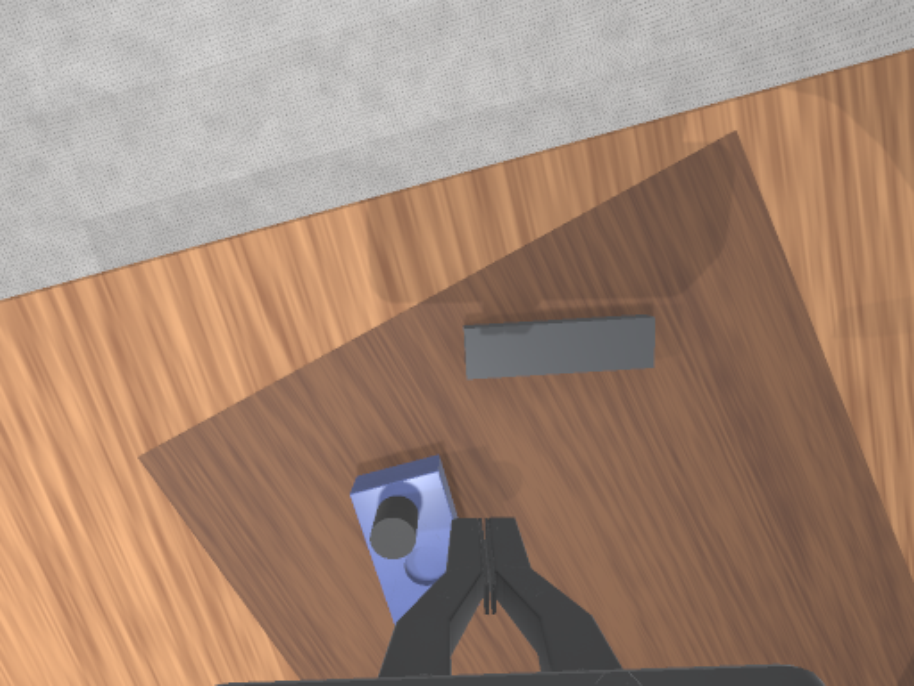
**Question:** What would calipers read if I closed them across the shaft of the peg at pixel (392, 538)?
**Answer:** 1.0 in

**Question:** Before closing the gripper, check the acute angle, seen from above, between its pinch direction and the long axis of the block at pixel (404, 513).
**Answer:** 76 deg

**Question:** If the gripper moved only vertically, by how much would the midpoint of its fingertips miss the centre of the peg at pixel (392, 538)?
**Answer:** 2.7 in

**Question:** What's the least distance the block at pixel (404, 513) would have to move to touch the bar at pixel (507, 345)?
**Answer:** 2.1 in

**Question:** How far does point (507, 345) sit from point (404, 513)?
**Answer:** 4.2 in

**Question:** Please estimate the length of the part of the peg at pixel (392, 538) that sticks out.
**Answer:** 0.9 in

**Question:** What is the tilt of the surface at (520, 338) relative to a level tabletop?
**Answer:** 0 deg

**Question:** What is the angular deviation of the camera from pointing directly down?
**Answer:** 11 deg

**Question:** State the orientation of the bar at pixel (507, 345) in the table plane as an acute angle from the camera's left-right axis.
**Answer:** 3 deg

